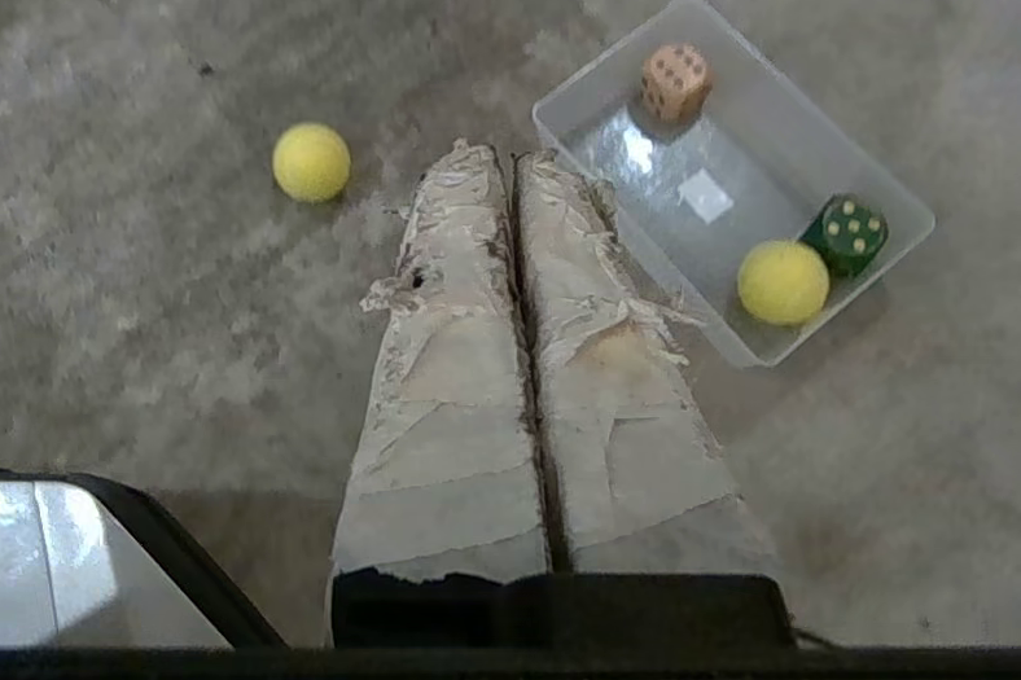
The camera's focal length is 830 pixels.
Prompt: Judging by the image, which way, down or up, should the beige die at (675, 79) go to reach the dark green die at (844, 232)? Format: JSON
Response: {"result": "down"}

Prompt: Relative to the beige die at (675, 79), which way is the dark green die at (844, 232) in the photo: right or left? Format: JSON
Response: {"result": "right"}

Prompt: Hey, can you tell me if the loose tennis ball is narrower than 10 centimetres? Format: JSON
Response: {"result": true}

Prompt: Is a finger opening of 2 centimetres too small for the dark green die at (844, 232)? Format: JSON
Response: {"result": true}

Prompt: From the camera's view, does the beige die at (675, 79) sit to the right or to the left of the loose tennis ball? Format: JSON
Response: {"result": "right"}

